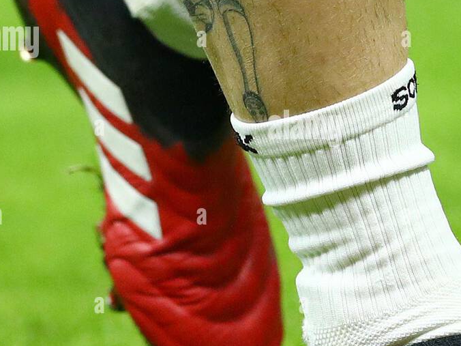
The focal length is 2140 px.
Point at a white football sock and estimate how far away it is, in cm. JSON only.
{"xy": [367, 226], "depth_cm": 100.4}
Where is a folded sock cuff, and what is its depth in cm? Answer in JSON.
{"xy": [339, 143], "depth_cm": 99.1}
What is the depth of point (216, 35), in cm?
100.5
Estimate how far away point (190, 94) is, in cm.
129.4
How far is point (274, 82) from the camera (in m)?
0.989
